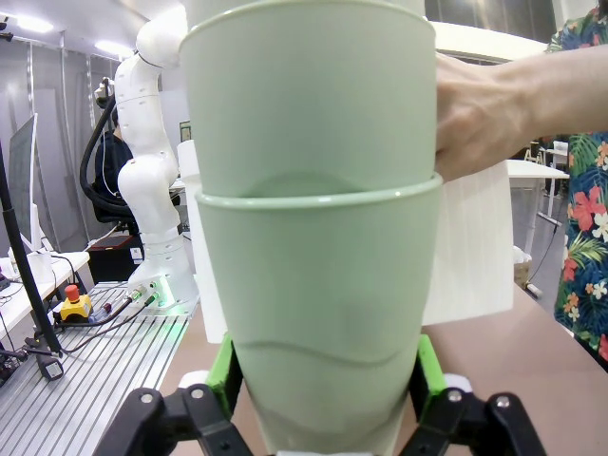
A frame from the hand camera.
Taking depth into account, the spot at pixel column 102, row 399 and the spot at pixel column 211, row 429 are 25.4 in apart.
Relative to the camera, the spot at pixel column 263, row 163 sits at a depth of 2.7 in.
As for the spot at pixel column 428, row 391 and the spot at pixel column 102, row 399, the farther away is the spot at pixel column 102, row 399.
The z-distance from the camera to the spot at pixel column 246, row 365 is 4.0 in.
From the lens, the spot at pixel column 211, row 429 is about 3.0 in away.
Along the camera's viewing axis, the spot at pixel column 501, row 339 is 16.7 in out.
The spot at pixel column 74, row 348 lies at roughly 26.4 in from the camera.
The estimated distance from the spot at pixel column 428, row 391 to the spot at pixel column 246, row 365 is 2.3 in.
